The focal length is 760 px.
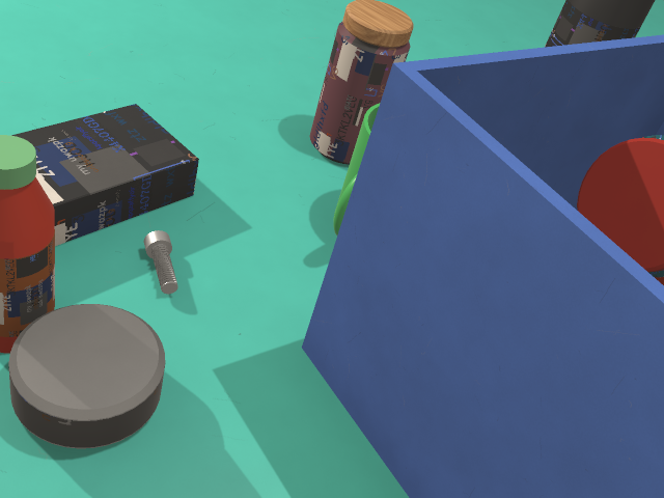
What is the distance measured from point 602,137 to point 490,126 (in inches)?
5.28

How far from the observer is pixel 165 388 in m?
0.468

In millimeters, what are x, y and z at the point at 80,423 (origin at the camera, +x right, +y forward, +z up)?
(-135, 405, -93)

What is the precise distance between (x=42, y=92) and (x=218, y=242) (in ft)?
0.764

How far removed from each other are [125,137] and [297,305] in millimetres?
189

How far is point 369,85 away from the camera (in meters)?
0.639

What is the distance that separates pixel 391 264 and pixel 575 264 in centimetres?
12.3

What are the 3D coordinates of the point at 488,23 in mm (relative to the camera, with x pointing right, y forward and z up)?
(215, 1039, 311)

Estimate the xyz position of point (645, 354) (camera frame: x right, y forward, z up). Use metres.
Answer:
(0.123, 0.295, -0.041)

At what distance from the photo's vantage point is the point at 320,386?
498mm

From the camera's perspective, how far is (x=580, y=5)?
712mm

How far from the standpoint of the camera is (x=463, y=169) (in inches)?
13.96

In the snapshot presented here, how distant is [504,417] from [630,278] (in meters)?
0.108

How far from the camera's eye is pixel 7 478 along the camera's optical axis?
402mm

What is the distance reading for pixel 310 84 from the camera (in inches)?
31.26

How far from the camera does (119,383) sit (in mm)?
421

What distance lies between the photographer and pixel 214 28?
2.741ft

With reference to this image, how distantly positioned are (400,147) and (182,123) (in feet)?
1.141
